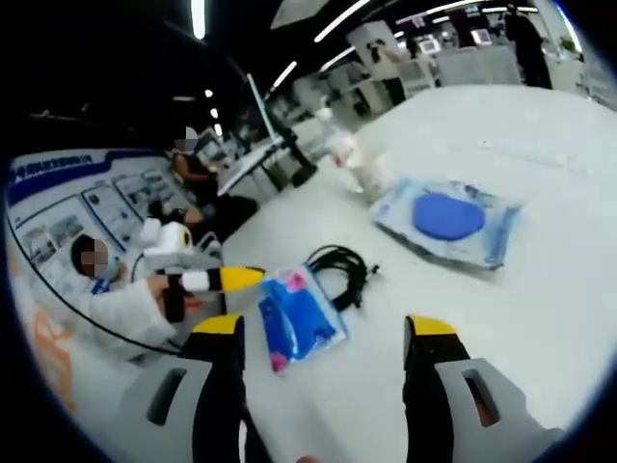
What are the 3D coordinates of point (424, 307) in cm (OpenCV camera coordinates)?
(10.7, 8.2, 17.6)

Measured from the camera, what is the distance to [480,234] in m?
0.181

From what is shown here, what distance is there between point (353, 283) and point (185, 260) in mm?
231

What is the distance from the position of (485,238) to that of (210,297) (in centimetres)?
35.7

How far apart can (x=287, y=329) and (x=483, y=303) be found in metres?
0.211

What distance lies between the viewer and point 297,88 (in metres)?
3.740

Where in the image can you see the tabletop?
[540, 289]

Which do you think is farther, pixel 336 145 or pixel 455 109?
pixel 455 109

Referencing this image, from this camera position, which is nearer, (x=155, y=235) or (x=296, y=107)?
(x=155, y=235)

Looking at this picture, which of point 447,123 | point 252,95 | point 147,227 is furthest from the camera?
point 252,95

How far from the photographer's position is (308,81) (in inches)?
142.63

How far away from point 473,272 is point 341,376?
0.174 meters

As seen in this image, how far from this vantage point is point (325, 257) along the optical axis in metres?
0.302

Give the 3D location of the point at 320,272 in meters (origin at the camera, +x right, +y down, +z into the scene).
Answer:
(0.002, 0.069, 0.297)

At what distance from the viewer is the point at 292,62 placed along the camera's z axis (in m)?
3.346

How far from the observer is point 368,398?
0.134 meters

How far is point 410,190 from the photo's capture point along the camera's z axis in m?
0.298

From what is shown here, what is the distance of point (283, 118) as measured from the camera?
162.63 inches
